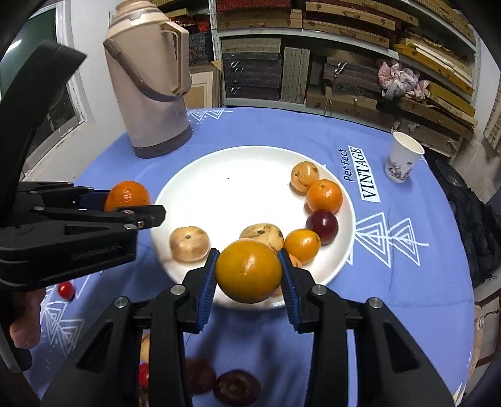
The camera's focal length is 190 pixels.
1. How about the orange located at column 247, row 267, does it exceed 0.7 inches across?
yep
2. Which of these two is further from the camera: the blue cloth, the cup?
the cup
